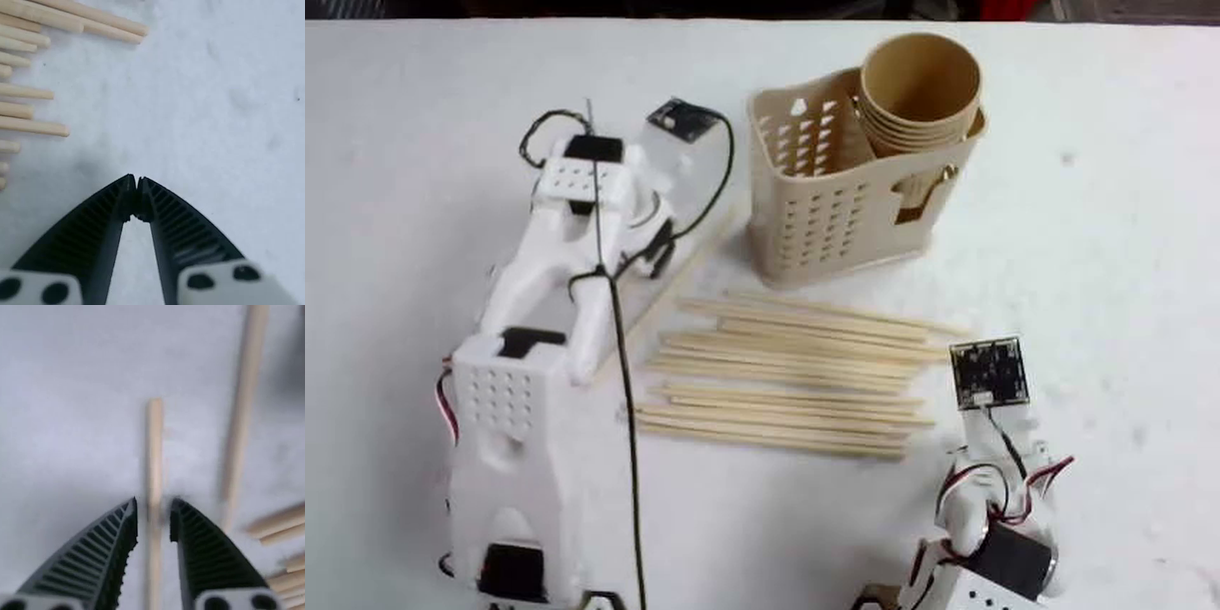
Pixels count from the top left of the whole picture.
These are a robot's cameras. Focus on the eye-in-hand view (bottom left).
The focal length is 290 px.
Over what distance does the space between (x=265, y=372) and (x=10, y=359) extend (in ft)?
0.304

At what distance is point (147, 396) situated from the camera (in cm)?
10.7

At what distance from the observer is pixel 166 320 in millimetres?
98

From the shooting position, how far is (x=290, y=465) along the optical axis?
116 mm

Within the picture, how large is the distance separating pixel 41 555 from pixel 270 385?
4.76 inches

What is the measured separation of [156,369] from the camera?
10.4 centimetres

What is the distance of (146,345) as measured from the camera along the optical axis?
102 mm

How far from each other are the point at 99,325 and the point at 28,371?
1.22 inches

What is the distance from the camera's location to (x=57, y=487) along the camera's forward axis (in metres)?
0.119

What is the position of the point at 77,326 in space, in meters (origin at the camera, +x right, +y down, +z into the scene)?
(-0.026, -0.045, 0.101)

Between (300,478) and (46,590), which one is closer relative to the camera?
(46,590)

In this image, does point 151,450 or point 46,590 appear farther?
point 151,450

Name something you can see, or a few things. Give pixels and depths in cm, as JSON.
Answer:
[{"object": "table", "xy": [34, 400], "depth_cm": 10.9}, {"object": "single wooden chopstick", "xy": [154, 445], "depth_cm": 11.3}]

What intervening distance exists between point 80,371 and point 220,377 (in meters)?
0.051

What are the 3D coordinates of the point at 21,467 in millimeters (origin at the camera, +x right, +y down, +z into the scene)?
(-53, 4, 117)

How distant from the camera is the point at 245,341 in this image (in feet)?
0.331

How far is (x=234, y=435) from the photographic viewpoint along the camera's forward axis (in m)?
0.112
